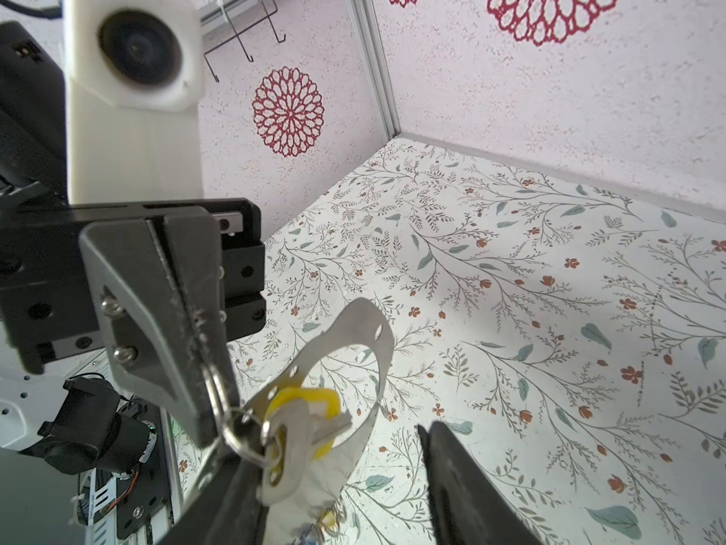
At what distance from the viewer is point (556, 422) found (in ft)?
1.031

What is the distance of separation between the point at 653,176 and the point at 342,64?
60.8 centimetres

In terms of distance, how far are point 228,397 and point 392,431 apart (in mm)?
313

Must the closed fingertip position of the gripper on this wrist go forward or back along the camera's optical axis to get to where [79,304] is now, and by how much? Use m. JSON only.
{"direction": "forward", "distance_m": 0.019}

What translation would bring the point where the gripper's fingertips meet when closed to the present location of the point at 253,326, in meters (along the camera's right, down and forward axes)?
(-0.057, -0.020, 0.076)

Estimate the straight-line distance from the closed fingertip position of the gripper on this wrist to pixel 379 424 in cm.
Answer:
29.6

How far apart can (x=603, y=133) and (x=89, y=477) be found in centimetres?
90.8

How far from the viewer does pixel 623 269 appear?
15.16 inches

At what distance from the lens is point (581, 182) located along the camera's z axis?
48.9cm

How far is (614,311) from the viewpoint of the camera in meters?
0.360

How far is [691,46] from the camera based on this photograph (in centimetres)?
34.8

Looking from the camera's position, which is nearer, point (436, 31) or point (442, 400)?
point (442, 400)

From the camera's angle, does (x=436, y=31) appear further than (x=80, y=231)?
Yes

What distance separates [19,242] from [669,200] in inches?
24.75

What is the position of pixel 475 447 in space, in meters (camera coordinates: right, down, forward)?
(0.115, 0.168, 0.322)

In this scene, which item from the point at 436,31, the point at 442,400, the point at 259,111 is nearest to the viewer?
the point at 442,400

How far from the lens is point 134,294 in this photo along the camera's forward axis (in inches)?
3.62

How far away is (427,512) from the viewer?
0.993ft

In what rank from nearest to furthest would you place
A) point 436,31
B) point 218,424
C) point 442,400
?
point 218,424, point 442,400, point 436,31

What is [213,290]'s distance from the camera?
103 mm

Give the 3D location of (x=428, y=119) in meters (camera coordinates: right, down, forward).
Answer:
(0.151, -0.337, 0.716)

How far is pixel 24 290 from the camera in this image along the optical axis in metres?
0.103

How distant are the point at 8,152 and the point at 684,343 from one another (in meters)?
0.542

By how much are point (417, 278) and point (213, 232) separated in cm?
38.7

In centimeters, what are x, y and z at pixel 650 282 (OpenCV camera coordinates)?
(33.1, 1.1, 36.6)

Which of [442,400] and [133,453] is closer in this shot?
[442,400]

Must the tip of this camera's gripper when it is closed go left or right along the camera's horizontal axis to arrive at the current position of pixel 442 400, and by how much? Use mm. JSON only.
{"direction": "right", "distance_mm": 96}
